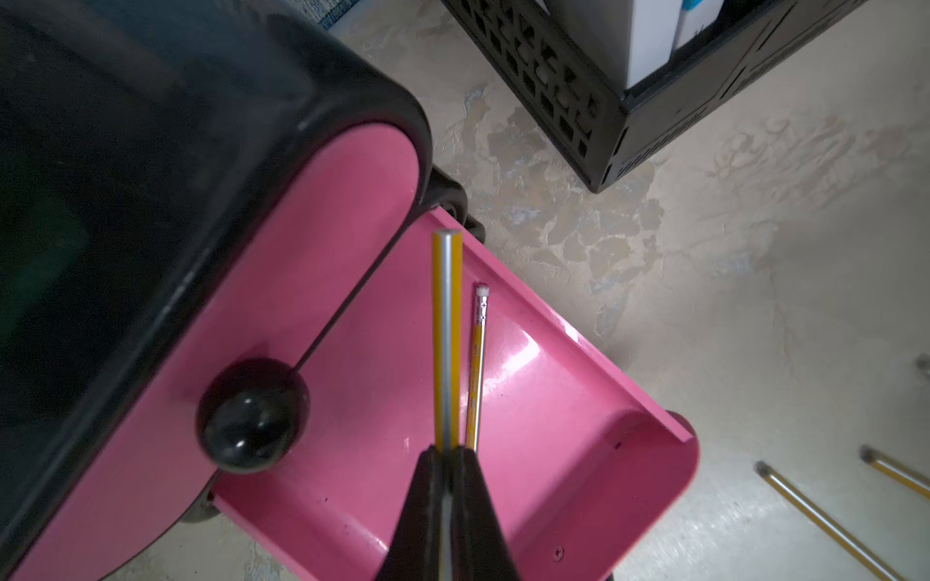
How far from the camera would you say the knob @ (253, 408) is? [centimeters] Approximately 8.8 centimetres
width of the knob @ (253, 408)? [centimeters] Approximately 2.7 centimetres
